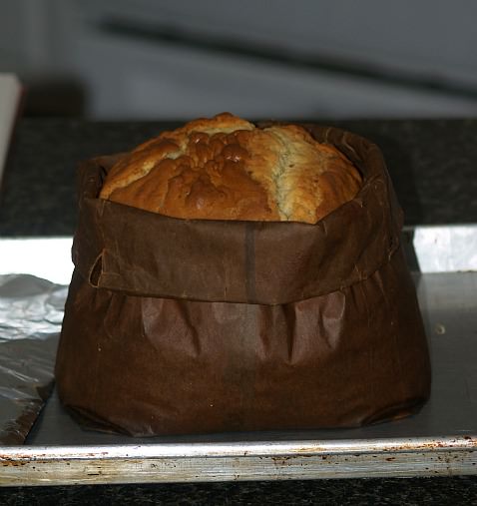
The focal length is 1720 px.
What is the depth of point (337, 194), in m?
1.028
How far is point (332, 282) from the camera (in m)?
0.997
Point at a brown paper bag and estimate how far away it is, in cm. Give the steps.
Pixel: (241, 314)
Endpoints: (65, 326), (418, 308)
Apparent size = √((418 - 65)² + (326 - 308)²) = 353 px
Physical size ≈ 20.6 cm
Distance = focal length × physical size / apparent size = 1720 × 20.6 / 353 = 100.4 cm
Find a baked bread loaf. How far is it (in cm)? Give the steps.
Pixel: (234, 173)
Endpoints: (110, 173), (359, 175)
Apparent size = √((359 - 110)² + (175 - 173)²) = 249 px
Physical size ≈ 14.9 cm
Distance = focal length × physical size / apparent size = 1720 × 14.9 / 249 = 102.9 cm
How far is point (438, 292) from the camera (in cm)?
120.2
